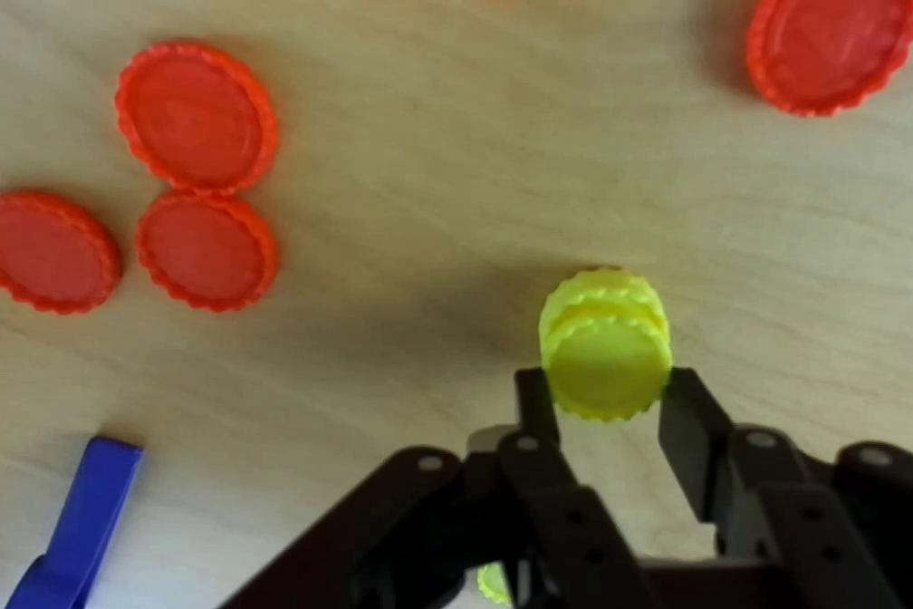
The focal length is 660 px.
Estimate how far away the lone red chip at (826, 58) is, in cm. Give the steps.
Actual size ≈ 3.1 cm
Opposite edges: (744, 58), (907, 58)
Apparent size = 907 - 744 = 163 px
Depth = focal length × actual size / apparent size = 660 × 3.1 / 163 = 12.6 cm
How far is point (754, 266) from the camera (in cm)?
16.7
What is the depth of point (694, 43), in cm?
13.5
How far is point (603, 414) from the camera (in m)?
0.16
